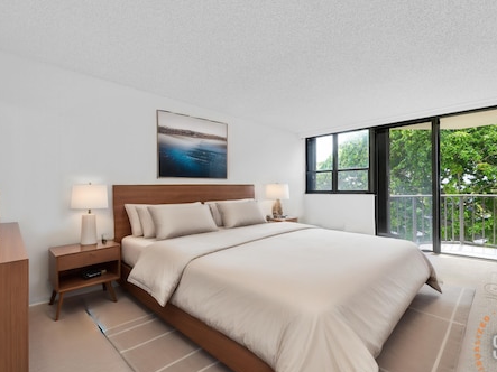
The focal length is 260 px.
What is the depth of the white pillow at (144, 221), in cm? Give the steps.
Edge pixels: (142, 204), (150, 238)
Physical size: about 38.3 cm
Size in the image = sqrt((150 - 142)^2 + (238 - 204)^2) = 35 px
Depth = focal length * physical size / size in the image = 260 * 38.3 / 35 = 284.5 cm
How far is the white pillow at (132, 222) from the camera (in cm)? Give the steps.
Edge pixels: (135, 204), (133, 236)
Physical size: about 37.0 cm
Size in the image = sqrt((135 - 133)^2 + (236 - 204)^2) = 32 px
Depth = focal length * physical size / size in the image = 260 * 37.0 / 32 = 300.6 cm
